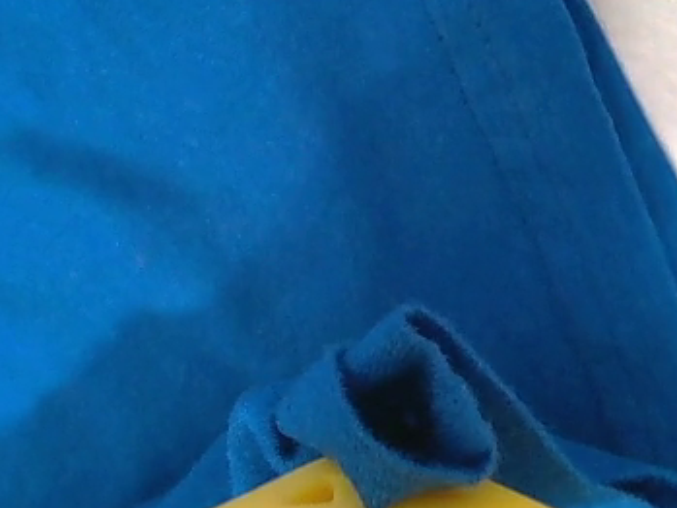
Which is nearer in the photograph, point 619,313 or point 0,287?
point 619,313

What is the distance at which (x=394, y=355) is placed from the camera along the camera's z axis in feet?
0.267

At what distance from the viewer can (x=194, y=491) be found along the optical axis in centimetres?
14.7

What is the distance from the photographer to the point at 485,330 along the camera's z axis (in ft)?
0.399

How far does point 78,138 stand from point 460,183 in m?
0.069

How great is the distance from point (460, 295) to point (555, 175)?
0.025 m

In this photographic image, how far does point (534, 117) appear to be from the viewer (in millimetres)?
107

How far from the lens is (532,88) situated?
106mm

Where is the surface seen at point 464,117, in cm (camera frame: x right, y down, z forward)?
(1.9, -2.0, 11.2)

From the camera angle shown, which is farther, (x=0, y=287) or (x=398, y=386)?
(x=0, y=287)

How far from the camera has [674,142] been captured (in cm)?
10.7

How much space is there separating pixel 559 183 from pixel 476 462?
0.048 metres

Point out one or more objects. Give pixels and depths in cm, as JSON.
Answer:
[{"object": "t-shirt", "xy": [99, 30], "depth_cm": 12.8}]

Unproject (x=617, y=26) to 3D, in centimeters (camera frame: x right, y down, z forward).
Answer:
(3.9, -3.2, 10.3)

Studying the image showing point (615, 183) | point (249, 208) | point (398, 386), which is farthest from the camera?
point (249, 208)

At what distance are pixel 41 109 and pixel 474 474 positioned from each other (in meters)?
0.102

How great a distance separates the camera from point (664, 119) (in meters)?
0.106

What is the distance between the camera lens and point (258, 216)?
13.1 centimetres
